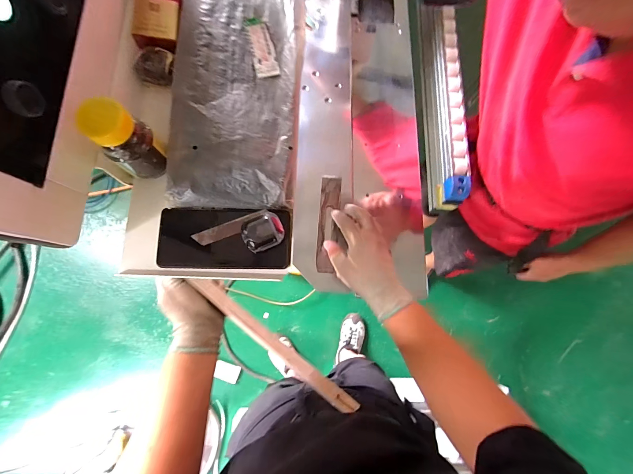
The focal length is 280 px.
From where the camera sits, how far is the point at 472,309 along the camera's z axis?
5.094 ft

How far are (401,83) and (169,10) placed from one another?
1.488ft

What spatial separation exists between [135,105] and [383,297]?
44.3 cm

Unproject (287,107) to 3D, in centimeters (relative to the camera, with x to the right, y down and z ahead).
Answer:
(-3.9, -17.4, 37.7)

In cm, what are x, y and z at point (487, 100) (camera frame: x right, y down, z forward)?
(31.0, -24.7, 51.1)

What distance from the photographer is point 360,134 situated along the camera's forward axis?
91.3cm

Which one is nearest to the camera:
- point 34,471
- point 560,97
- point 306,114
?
point 560,97

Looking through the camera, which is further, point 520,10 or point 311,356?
point 311,356

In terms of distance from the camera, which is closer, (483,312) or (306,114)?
(306,114)

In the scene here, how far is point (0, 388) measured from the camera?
4.329 ft

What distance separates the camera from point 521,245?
2.278 feet

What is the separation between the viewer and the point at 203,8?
41.0 cm

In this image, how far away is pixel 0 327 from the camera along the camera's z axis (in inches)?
53.76

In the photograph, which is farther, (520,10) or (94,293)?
(94,293)

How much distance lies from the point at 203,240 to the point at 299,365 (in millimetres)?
218

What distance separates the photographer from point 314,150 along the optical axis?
1141mm

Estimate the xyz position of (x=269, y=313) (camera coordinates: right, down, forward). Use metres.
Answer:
(-0.243, 0.394, 1.444)

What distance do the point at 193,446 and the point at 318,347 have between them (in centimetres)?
117.1

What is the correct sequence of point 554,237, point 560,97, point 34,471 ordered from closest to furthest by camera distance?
point 560,97 < point 554,237 < point 34,471

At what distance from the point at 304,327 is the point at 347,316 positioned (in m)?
0.23

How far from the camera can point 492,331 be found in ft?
5.06

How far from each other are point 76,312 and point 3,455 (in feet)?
2.23

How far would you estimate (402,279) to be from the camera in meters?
0.88
